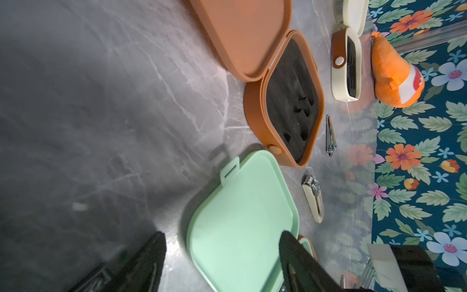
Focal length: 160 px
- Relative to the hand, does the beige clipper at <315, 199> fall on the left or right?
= right
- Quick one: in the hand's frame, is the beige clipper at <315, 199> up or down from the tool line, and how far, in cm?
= down: 7.3
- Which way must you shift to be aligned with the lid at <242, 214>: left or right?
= right
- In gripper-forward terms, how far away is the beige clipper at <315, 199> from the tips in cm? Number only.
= 10.5
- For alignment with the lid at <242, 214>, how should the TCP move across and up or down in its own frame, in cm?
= right: 1.4 and down: 2.6
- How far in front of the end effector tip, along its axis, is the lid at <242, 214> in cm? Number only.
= 4.0
